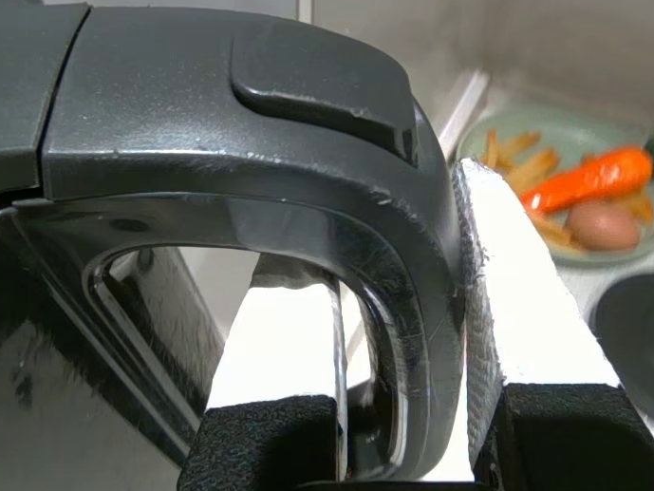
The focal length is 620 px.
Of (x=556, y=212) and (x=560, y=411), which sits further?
(x=556, y=212)

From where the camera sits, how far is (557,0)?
1.799ft

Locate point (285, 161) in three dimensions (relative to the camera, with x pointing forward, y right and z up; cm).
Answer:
(8.0, -0.5, 1.1)

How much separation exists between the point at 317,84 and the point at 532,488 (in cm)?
5.7

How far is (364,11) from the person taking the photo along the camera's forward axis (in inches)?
10.10

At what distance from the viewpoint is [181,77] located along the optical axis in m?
0.085

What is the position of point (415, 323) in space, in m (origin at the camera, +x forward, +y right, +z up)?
(0.099, 0.014, -0.012)

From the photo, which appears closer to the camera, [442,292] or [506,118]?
[442,292]

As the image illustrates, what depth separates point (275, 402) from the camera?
0.264 ft

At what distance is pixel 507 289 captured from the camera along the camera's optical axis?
8.9cm

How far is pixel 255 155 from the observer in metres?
0.079

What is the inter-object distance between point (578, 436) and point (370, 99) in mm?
51

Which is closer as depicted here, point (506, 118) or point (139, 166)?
point (139, 166)

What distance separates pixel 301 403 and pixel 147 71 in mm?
50

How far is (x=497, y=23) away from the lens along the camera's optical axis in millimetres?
579

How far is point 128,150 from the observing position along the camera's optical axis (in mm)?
78

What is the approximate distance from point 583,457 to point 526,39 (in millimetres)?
586

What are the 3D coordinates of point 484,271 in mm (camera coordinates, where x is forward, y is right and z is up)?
(92, 24, -4)

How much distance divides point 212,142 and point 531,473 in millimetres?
54

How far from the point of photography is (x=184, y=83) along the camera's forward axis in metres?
0.085
